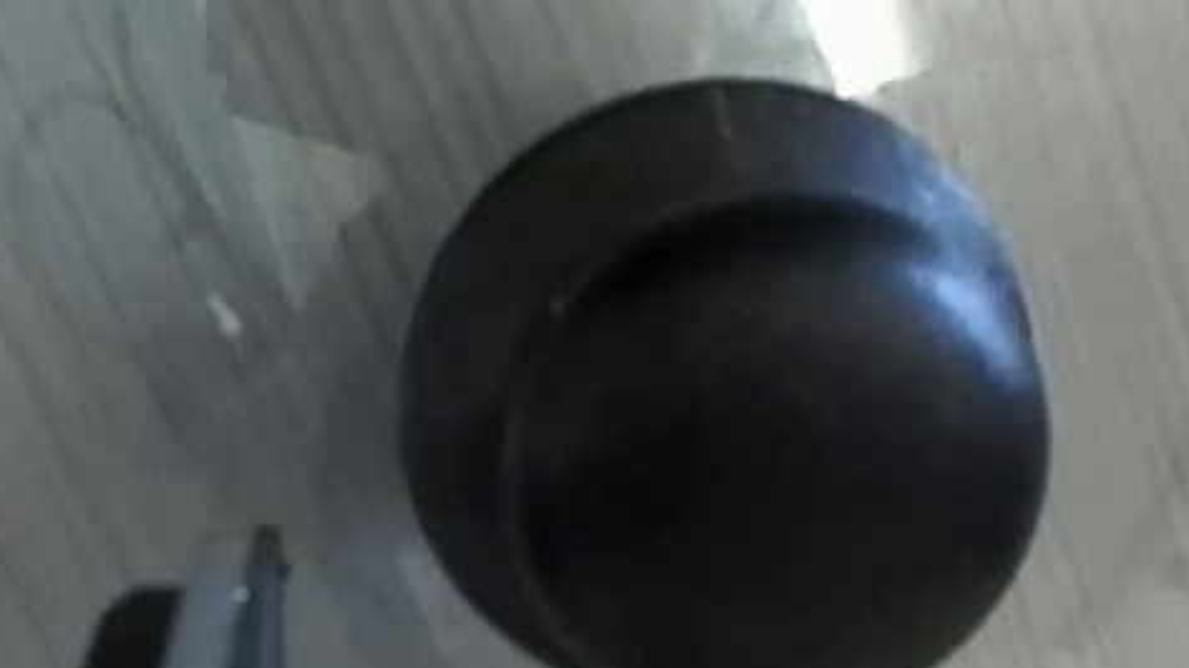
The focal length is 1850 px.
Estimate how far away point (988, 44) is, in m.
0.207
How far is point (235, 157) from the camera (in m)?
0.204
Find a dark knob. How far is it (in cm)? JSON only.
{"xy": [724, 386], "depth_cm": 14.6}
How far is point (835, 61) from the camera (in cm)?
20.6
